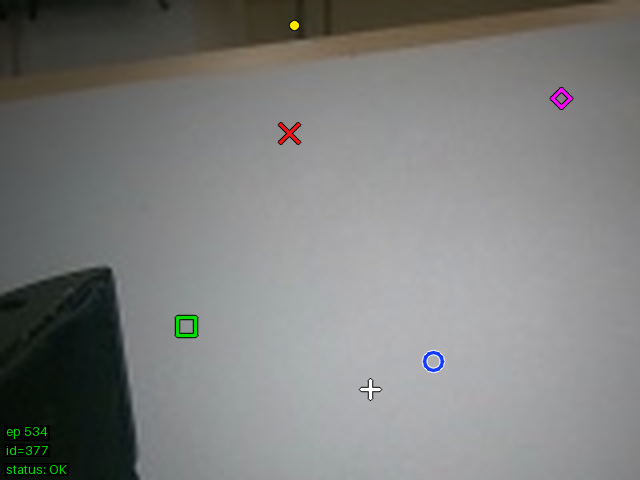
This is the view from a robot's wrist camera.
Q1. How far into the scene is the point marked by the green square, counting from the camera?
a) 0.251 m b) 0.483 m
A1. a

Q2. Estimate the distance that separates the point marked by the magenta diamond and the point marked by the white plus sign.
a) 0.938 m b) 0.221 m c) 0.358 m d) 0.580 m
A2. b

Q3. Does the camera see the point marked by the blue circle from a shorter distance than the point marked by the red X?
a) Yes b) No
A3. a

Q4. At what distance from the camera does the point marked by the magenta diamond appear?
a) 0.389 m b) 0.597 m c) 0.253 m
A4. a

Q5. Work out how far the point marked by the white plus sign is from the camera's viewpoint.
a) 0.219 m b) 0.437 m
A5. a

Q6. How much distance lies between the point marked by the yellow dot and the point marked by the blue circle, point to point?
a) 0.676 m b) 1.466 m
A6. b

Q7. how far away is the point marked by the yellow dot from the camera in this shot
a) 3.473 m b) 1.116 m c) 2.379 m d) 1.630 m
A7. d

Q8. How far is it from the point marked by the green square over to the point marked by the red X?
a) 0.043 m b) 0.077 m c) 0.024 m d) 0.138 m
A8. d

